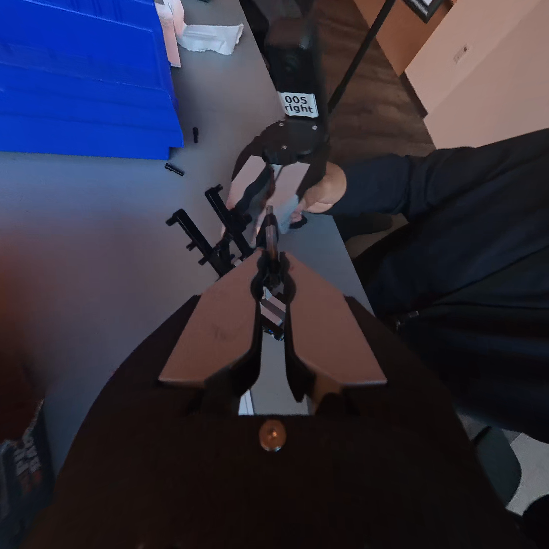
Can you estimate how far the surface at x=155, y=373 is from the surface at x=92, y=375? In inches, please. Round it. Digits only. 8
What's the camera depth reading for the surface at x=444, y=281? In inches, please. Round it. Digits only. 14
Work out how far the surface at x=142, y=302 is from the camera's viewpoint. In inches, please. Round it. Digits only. 10
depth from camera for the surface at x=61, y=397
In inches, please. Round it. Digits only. 8
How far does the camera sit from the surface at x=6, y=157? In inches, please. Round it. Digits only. 10
